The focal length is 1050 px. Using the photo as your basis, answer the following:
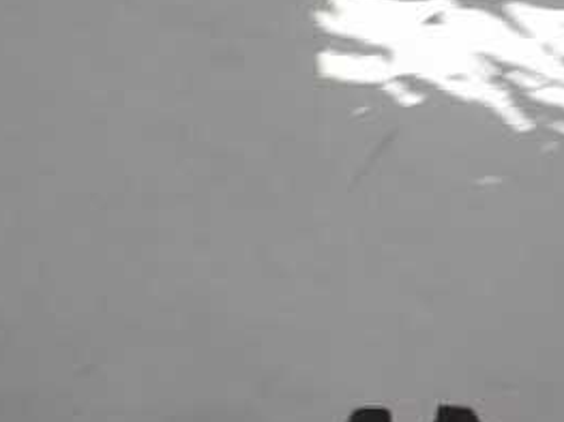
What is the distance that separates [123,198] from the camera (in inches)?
7.71

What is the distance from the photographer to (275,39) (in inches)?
7.97

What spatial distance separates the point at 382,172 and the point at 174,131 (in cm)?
3.9

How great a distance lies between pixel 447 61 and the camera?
0.665ft

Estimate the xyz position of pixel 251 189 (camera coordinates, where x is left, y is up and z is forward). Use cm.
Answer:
(0.5, 0.4, 19.6)

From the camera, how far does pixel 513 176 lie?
0.646ft

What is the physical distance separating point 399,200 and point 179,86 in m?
0.046

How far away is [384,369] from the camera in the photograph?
0.615 ft

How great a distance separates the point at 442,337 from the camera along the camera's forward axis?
18.9 cm

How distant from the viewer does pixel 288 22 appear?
0.667 feet

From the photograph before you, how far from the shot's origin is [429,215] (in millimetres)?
195

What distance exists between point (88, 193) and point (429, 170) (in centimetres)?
6.2

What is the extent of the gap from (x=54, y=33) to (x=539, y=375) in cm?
10.9

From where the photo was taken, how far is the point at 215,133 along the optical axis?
19.8 cm

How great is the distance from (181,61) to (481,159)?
0.059 metres

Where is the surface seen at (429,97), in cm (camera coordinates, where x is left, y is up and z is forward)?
(-2.8, 2.2, 20.1)

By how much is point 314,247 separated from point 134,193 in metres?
0.034

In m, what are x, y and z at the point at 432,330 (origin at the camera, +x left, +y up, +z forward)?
(-0.027, -0.022, 0.189)
